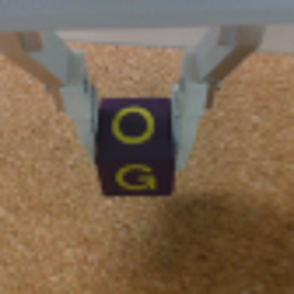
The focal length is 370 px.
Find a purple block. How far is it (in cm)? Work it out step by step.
Pixel: (145, 145)
Opposite edges: (99, 147), (173, 147)
Span in pixels = 173 − 99 = 74 px
Actual span ≈ 3.7 cm
Distance = focal length × actual span / span in pixels = 370 × 3.7 / 74 = 18.5 cm
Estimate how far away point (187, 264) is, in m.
0.21
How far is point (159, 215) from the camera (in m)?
0.23
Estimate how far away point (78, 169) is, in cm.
26.1
